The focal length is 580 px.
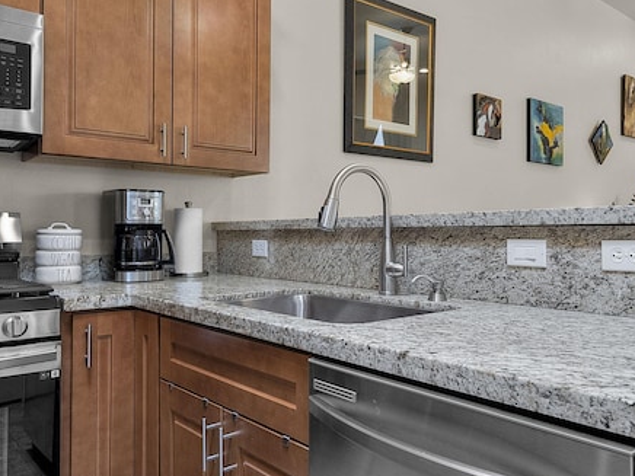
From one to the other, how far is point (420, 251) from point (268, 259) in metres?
0.83

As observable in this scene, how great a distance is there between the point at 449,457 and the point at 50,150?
1.66 metres

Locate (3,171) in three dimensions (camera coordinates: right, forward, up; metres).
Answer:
(-1.13, 2.20, 0.24)

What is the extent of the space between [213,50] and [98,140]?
57 cm

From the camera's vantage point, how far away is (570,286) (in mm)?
1343

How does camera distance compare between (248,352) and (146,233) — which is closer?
(248,352)

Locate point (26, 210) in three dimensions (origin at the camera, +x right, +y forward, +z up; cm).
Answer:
(-107, 224, 10)

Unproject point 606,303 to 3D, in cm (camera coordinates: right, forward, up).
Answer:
(67, 127, -15)

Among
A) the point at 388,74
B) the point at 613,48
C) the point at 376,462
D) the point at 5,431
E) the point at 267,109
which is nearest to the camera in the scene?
the point at 376,462

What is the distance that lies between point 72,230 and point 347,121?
4.84ft

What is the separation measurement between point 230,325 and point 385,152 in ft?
6.59

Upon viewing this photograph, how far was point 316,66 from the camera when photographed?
9.65ft

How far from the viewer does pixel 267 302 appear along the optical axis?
6.27 feet

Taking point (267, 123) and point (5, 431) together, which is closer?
point (5, 431)

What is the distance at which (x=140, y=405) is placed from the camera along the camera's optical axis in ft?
5.90

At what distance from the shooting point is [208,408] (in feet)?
4.78

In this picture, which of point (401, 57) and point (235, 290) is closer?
point (235, 290)

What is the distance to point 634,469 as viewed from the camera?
2.02ft

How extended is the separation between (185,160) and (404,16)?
1.67m

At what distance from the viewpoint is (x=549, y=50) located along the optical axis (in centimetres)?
412

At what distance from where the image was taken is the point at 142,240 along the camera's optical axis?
7.23ft

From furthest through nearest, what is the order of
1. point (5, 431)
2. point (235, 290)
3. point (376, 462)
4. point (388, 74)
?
point (388, 74)
point (235, 290)
point (5, 431)
point (376, 462)

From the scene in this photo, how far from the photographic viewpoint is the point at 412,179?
3264mm
